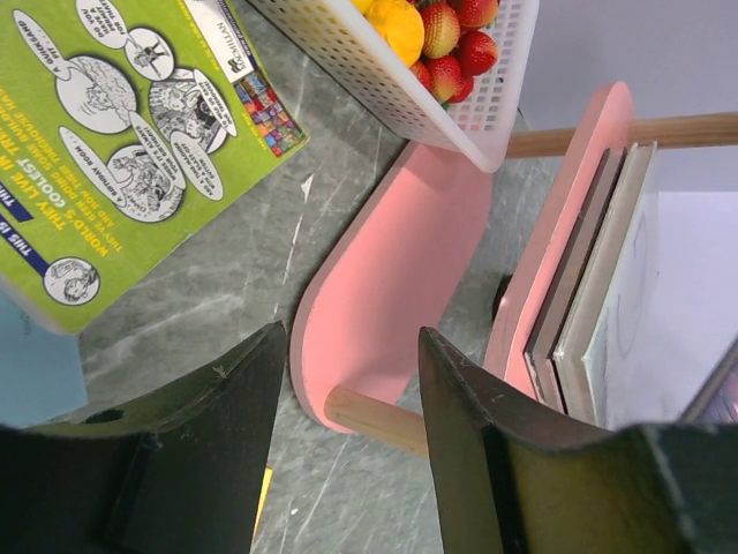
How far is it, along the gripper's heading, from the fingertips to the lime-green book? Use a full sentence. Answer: The gripper's remaining advance to be level with the lime-green book is 13.7 centimetres.
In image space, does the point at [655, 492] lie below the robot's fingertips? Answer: Yes.
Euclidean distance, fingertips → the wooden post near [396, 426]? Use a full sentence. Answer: The wooden post near [396, 426] sits 21.8 centimetres from the gripper's fingertips.
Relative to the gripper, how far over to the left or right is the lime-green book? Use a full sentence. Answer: Compared with the fingertips, the lime-green book sits off to the side by 11.5 centimetres left.
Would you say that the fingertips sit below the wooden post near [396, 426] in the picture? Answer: No.
